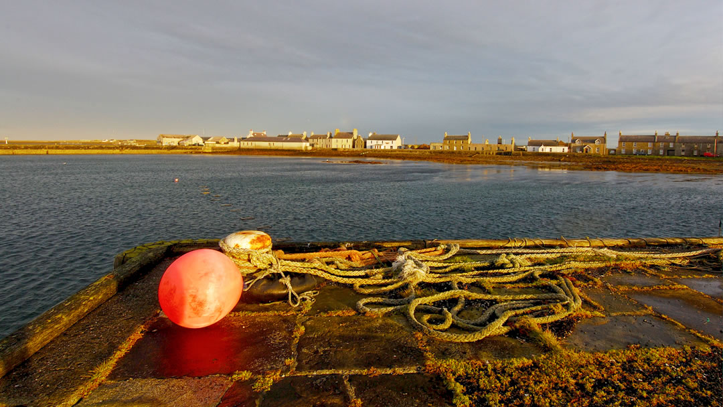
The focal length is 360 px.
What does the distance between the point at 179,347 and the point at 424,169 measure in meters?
65.0

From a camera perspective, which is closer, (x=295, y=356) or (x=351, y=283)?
(x=295, y=356)

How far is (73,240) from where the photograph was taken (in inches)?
622

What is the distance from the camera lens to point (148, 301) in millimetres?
6488

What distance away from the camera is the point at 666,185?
4003 centimetres

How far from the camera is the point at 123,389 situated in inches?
163

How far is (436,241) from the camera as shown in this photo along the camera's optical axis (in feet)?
32.3

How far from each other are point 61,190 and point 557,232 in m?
41.1

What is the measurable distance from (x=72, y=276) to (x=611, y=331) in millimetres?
14803

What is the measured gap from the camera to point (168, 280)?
5.04 meters

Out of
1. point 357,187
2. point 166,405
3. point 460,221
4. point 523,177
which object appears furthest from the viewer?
point 523,177

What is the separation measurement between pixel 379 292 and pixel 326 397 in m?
3.00

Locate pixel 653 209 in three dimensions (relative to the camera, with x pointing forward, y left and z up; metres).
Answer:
(25.30, -20.76, -0.41)

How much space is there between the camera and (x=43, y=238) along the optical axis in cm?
1611

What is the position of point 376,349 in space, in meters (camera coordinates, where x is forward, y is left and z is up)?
(4.98, -0.21, -2.05)

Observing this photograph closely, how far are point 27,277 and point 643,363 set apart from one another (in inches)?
636

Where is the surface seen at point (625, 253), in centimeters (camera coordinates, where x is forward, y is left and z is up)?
(902, -671, -127)

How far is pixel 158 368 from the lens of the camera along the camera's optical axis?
14.9 ft

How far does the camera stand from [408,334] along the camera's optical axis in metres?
5.40

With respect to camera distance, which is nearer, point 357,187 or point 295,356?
point 295,356

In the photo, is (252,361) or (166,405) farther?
(252,361)

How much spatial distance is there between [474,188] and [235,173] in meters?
35.2

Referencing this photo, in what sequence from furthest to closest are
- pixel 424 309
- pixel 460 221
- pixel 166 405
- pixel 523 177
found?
pixel 523 177, pixel 460 221, pixel 424 309, pixel 166 405
